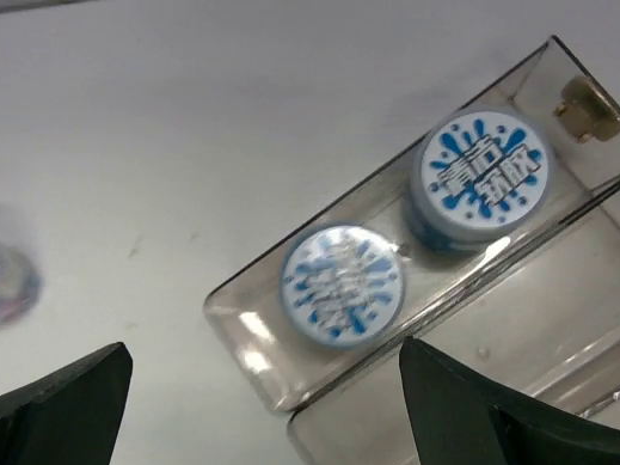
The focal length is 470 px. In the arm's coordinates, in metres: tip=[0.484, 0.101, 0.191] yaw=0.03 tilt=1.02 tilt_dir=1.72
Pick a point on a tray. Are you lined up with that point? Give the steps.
Tray: at (290, 369)
Spot straight below the gripper: (320, 353)
Offset right in the image ≈ -0.019 m
Offset up in the image ≈ -0.011 m
Image right, in the arm's axes = (cos(yaw), sin(yaw)) = (cos(0.03), sin(0.03)) = (1.000, 0.030)
Image up, in the arm's axes = (-sin(yaw), cos(yaw)) = (-0.030, 1.000)
Move = offset right · image right + offset up · image up = -0.019 · (1.000, 0.030) + (-0.011) · (-0.030, 1.000) = (-0.019, -0.012) m
New position = tip + move = (0.484, 0.101) + (-0.019, -0.012) = (0.465, 0.089) m
Length of the move = √((-0.019)² + (-0.012)²) = 0.022 m
Lined up (within 0.02 m)? 0.022 ≥ 0.02, so no
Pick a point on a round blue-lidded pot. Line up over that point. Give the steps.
Round blue-lidded pot: at (343, 274)
Spot straight below the gripper: (320, 353)
Offset right in the image ≈ 0.020 m
Offset up in the image ≈ 0.037 m
Image right, in the arm's axes = (cos(yaw), sin(yaw)) = (cos(0.03), sin(0.03)) = (1.000, 0.030)
Image up, in the arm's axes = (-sin(yaw), cos(yaw)) = (-0.030, 1.000)
Move = offset right · image right + offset up · image up = 0.020 · (1.000, 0.030) + 0.037 · (-0.030, 1.000) = (0.019, 0.038) m
New position = tip + move = (0.484, 0.101) + (0.019, 0.038) = (0.503, 0.139) m
Length of the move = √(0.019² + 0.038²) = 0.042 m
Lined up to begin with (within 0.02 m)? 0.042 ≥ 0.02, so no
